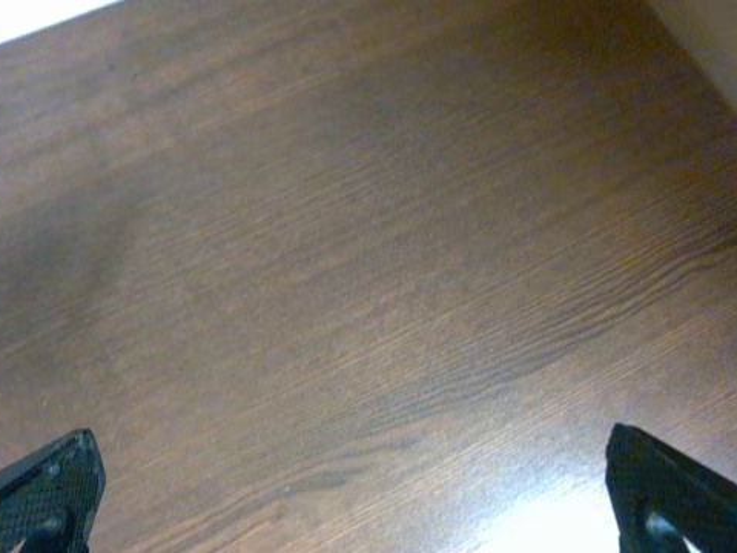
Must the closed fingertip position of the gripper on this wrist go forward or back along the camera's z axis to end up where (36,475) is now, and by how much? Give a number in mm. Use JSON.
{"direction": "back", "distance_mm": 21}

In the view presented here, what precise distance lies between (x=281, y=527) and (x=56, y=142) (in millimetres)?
325

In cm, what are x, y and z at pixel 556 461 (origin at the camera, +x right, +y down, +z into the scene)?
(12.6, 12.5, 34.2)

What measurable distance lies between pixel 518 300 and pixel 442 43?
22.9cm

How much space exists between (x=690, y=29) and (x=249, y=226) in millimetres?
424

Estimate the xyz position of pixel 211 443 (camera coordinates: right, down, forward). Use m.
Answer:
(-0.103, 0.109, 0.320)

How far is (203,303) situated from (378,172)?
0.164 metres

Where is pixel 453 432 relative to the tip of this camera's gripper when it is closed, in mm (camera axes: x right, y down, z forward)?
(62, 71, 245)

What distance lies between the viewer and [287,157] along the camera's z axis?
1.257ft

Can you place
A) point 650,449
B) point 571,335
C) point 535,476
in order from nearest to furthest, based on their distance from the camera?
point 650,449, point 535,476, point 571,335

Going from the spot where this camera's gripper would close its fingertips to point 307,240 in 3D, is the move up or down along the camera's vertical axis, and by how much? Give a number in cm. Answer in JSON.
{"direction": "up", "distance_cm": 6.1}

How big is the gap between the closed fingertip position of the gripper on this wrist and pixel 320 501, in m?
0.251

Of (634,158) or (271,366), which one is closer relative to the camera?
(271,366)

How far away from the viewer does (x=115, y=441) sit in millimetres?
314

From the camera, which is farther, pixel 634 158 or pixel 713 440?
pixel 634 158

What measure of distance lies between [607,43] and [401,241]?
0.269m

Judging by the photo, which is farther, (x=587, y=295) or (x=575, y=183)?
(x=575, y=183)

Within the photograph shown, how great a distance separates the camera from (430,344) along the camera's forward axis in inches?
13.96

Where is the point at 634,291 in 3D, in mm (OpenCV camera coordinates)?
(199, 11, 383)

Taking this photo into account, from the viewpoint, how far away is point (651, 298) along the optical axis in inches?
15.08

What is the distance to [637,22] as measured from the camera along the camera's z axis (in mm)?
458

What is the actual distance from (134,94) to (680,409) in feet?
1.549

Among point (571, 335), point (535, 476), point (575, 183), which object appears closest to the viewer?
point (535, 476)

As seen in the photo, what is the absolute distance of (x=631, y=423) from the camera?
1.166 ft

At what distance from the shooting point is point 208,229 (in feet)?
1.181

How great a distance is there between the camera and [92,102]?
379mm

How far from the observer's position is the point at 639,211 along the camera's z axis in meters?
0.403
